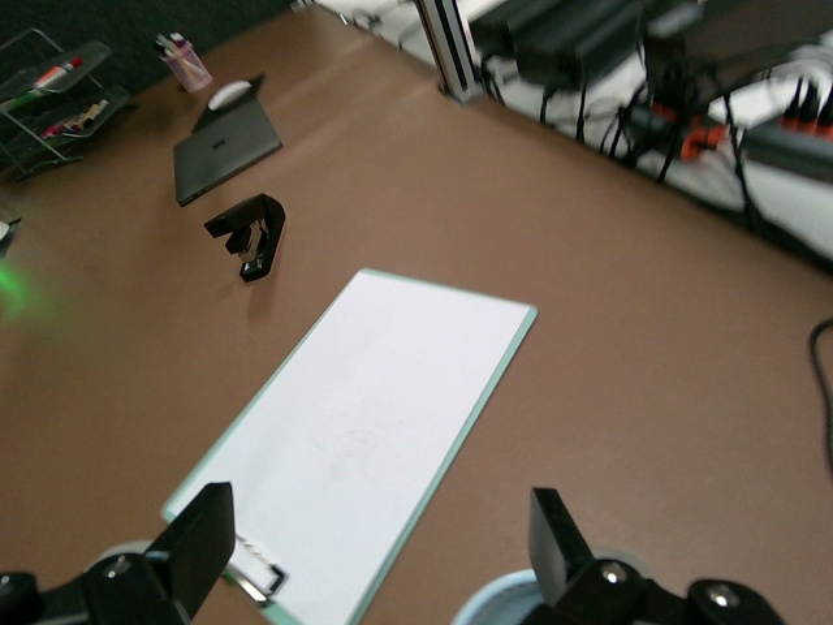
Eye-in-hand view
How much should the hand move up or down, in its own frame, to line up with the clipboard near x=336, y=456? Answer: Move the gripper 8.4 centimeters down.
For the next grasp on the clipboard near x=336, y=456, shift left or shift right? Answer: Should be left.
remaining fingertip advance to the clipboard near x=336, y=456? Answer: It's 24.0 centimeters.
